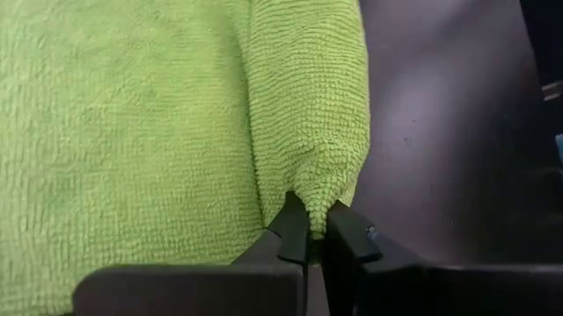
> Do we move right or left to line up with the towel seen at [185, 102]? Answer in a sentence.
In the photo, the towel seen at [185, 102] is found to the left of the gripper.
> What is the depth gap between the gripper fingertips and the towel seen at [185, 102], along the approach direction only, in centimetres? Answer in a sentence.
Moving straight along its axis, the tool tip reaches the level of the towel seen at [185, 102] after 2.7 centimetres.
